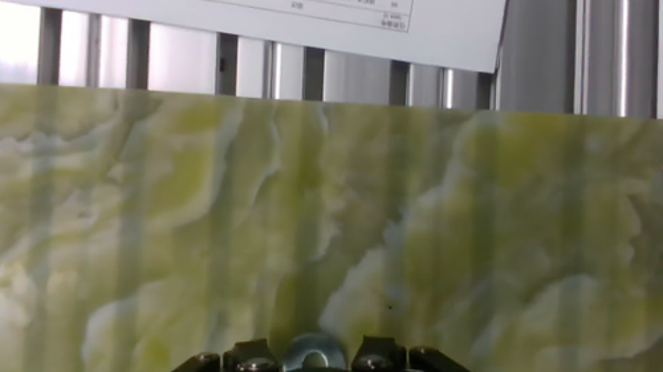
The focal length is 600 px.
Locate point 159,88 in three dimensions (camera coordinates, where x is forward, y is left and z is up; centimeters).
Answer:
(27.3, 7.8, 4.5)

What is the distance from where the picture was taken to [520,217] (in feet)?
0.90

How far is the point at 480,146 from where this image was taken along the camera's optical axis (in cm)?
27.5

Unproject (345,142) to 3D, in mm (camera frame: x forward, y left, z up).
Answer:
(273, -6, 20)

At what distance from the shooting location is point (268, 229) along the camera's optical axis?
0.890 feet

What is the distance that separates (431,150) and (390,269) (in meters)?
0.06

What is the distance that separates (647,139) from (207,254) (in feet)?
0.68

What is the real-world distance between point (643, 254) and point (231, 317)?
0.19 metres

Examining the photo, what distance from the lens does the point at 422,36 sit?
0.27 m

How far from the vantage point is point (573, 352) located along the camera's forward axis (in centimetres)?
27.4

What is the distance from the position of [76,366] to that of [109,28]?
0.15 metres

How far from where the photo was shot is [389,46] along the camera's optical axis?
274mm

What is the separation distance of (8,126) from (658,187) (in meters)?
0.30

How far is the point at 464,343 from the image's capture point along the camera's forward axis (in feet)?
0.90

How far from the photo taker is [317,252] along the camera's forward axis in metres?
0.27

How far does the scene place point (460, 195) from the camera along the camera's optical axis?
0.900 ft

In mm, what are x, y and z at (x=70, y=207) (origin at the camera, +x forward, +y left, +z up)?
(269, 117, -10)

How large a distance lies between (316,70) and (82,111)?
0.11 meters
